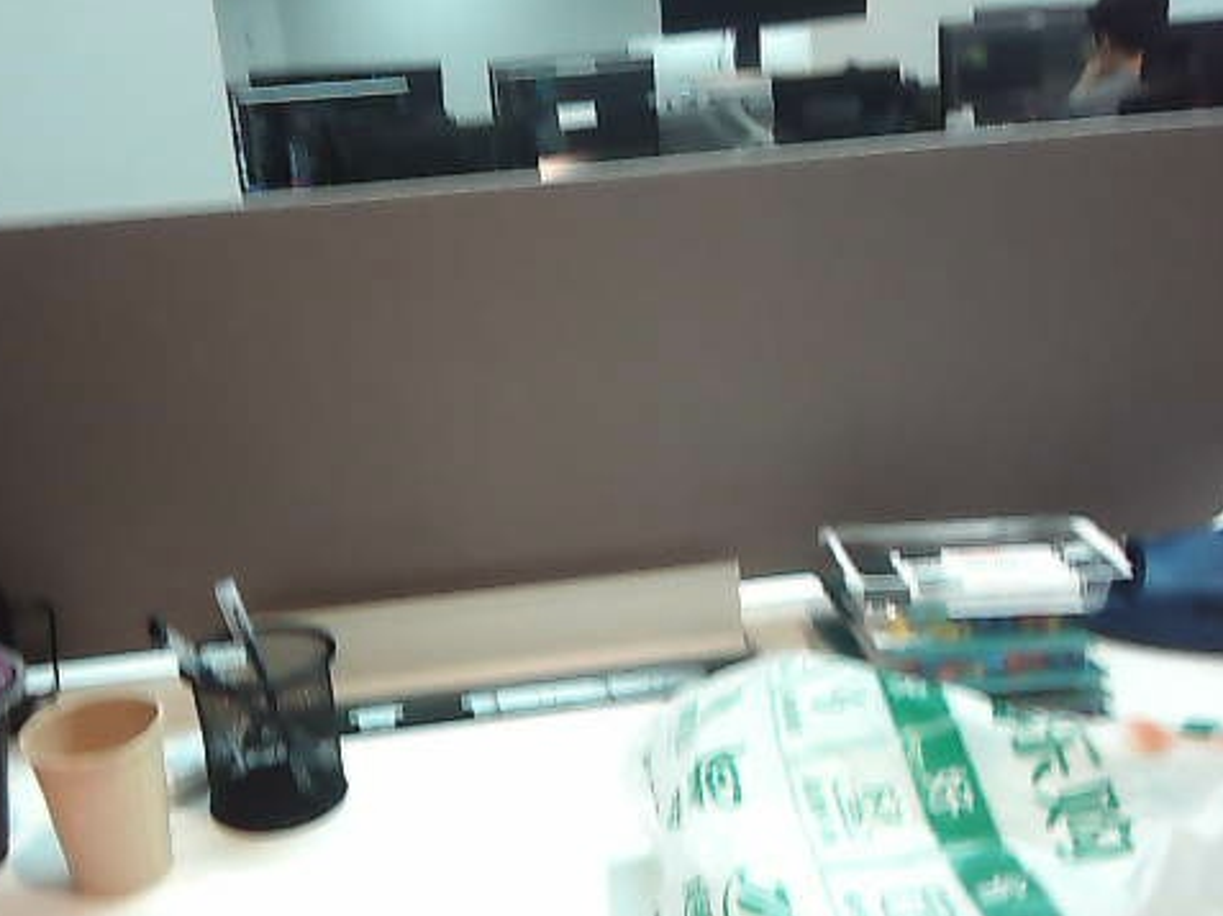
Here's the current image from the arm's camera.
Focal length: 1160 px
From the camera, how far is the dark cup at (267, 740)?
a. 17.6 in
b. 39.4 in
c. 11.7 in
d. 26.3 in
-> d. 26.3 in
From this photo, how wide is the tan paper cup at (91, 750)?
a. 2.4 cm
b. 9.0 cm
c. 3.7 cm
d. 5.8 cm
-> d. 5.8 cm
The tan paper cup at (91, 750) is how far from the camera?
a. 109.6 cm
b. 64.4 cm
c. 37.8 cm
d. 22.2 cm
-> b. 64.4 cm
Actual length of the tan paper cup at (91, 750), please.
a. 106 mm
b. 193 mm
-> a. 106 mm
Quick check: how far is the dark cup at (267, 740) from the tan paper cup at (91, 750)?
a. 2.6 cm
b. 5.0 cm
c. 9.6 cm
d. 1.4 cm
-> c. 9.6 cm
